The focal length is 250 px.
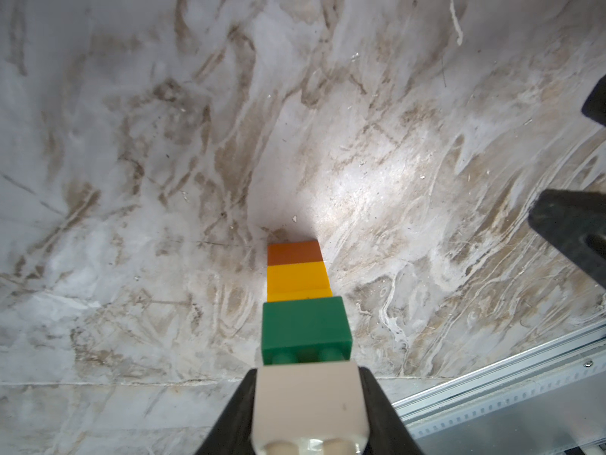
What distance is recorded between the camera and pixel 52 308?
0.540 feet

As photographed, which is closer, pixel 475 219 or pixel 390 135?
pixel 390 135

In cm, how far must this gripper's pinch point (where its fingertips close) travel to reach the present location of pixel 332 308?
2.6

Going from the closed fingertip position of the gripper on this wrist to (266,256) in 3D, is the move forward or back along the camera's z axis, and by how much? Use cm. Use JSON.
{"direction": "forward", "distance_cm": 6.9}

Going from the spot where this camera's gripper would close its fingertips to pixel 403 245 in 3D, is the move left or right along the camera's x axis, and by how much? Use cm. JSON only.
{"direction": "right", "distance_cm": 6.5}

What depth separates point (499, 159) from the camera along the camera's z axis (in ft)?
0.473

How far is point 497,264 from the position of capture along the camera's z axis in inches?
7.45

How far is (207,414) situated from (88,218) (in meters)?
0.218

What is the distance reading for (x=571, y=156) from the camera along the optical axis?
148mm

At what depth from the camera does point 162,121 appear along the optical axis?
0.385 ft

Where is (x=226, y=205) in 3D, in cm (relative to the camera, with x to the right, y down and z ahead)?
(-4.2, -1.1, 14.1)

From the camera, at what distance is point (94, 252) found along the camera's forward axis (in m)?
0.148

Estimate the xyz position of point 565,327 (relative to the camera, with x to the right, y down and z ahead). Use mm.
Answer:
(268, 95, 248)

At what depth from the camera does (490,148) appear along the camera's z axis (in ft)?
0.460

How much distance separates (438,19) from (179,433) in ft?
1.248

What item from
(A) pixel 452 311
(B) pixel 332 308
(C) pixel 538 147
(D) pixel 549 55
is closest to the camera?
(B) pixel 332 308

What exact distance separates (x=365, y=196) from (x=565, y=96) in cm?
11.1

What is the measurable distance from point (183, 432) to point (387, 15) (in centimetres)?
36.7

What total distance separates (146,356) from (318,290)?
16.3 cm

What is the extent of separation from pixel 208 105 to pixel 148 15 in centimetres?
3.3

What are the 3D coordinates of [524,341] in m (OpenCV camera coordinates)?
(0.230, 0.110, 0.253)

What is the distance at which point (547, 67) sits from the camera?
12.2 centimetres

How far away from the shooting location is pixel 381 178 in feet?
0.469

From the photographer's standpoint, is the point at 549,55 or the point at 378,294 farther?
the point at 378,294

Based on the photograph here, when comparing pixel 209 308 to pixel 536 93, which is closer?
pixel 536 93

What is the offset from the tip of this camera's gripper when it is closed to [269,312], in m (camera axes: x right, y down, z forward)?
(-0.016, -0.024, 0.003)

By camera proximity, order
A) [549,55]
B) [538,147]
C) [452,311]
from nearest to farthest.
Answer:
[549,55] → [538,147] → [452,311]
